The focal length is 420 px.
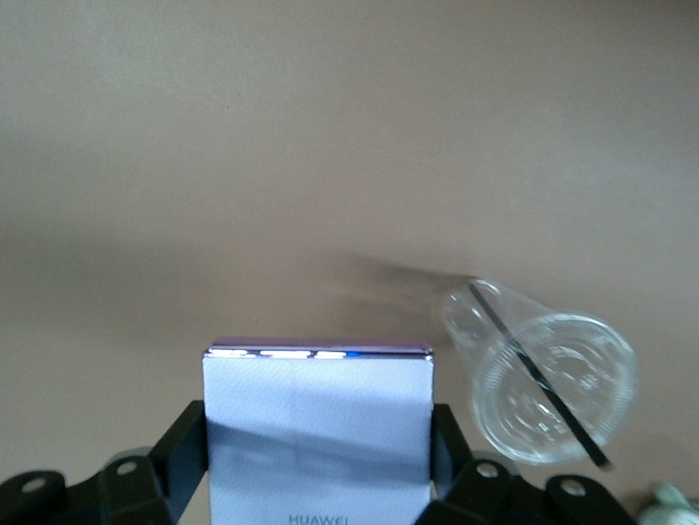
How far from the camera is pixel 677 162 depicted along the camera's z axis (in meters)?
0.366

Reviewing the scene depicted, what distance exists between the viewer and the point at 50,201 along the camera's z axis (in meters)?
0.336

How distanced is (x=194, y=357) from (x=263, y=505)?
0.264m

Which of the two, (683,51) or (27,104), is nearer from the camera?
(27,104)

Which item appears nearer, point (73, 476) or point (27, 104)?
point (27, 104)

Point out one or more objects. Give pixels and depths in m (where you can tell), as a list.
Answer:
- clear plastic cup [541,371]
- grey-green plush [672,502]: 0.437 m
- phone [316,427]: 0.135 m

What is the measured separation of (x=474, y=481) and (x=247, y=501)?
78 millimetres

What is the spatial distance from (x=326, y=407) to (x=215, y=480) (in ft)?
0.148

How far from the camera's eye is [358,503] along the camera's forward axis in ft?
0.451

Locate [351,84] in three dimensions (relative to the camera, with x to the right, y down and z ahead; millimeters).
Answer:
(-1, -141, 332)

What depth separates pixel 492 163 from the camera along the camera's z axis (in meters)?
0.355

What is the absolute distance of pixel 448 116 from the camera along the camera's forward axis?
0.343 meters

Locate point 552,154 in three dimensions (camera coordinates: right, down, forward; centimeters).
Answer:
(16.9, -9.3, 35.6)

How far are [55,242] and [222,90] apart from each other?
0.186m

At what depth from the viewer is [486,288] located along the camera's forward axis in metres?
0.380

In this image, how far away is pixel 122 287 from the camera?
357 mm

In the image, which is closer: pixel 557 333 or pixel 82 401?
pixel 557 333

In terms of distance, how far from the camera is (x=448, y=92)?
1.110 feet
